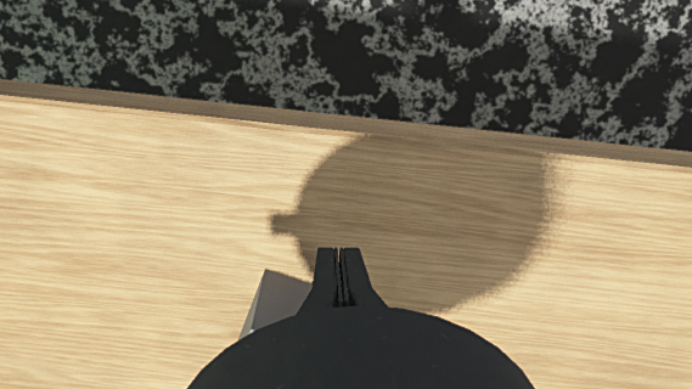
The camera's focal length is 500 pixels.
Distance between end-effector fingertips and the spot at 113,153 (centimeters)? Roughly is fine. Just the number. 11
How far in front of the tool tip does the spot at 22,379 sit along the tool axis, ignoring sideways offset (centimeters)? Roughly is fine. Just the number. 4
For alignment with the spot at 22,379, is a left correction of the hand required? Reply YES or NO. YES
